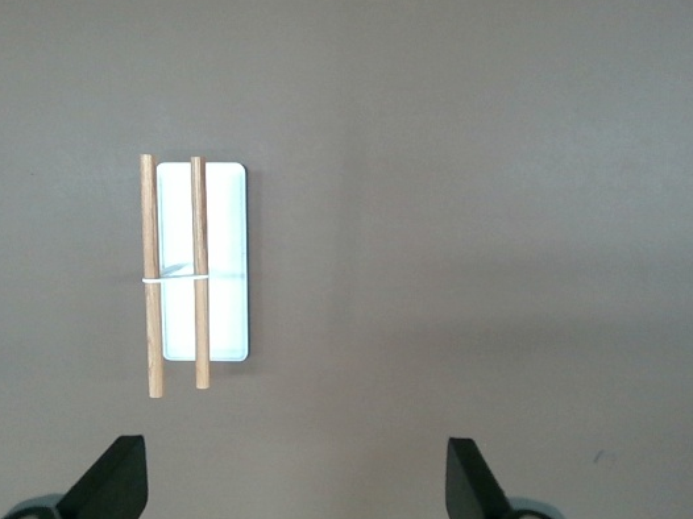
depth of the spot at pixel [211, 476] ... 63 centimetres.
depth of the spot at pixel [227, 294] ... 60 centimetres.
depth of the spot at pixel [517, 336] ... 63 centimetres.
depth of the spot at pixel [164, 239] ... 59 centimetres.
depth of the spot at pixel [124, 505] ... 13 centimetres.
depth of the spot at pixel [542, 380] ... 63 centimetres.
